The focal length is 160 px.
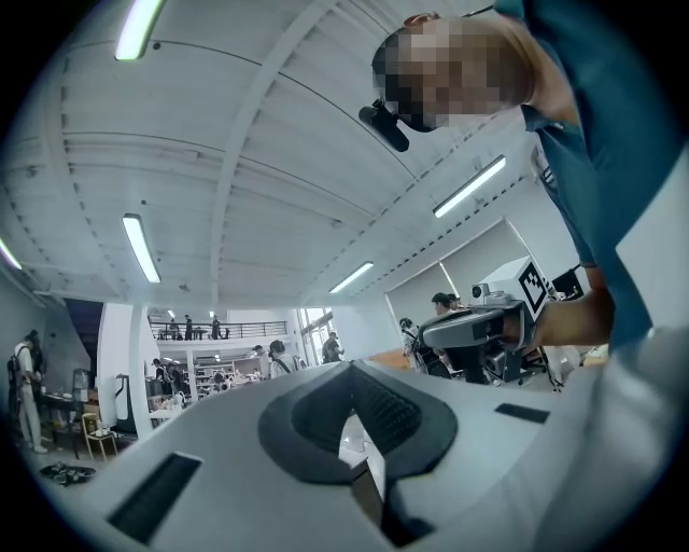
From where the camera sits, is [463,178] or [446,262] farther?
[446,262]

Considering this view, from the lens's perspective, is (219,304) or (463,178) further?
(219,304)

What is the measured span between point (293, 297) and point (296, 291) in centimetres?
31.1

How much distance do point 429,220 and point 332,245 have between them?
1721mm

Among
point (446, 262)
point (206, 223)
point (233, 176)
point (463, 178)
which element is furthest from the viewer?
point (446, 262)

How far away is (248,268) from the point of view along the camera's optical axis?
7.814 ft

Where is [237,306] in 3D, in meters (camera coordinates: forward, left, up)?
(2.917, 2.245, -0.555)

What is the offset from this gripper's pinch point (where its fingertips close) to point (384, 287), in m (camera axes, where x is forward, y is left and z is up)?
(4.266, -0.994, -0.164)

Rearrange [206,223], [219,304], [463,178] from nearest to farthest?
[206,223]
[463,178]
[219,304]

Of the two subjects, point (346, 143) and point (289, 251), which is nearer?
point (346, 143)

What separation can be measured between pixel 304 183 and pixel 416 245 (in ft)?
8.57

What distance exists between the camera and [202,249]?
1.71 m

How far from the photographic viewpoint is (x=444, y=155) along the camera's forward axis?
1461mm

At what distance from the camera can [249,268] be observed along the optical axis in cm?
239.1

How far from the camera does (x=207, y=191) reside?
1.14 metres

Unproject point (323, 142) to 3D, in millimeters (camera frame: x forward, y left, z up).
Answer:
(1147, 210, 1168)

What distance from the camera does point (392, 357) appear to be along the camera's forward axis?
3.85 meters

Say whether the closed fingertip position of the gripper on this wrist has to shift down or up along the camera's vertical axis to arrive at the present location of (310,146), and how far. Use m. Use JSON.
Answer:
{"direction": "up", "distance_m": 1.191}

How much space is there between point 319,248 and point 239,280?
156.4cm

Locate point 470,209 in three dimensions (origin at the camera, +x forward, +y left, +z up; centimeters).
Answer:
(254.7, -234.7, 133.4)

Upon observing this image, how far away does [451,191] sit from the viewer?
202.5 cm

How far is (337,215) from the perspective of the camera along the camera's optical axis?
6.495 ft

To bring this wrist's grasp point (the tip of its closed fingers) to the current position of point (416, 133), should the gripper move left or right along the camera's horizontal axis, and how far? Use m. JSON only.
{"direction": "right", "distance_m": 0.649}

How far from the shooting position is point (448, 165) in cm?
158.9

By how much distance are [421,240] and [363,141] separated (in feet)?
7.88

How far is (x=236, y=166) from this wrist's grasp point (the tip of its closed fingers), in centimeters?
171.1

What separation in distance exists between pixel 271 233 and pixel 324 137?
4.165 feet
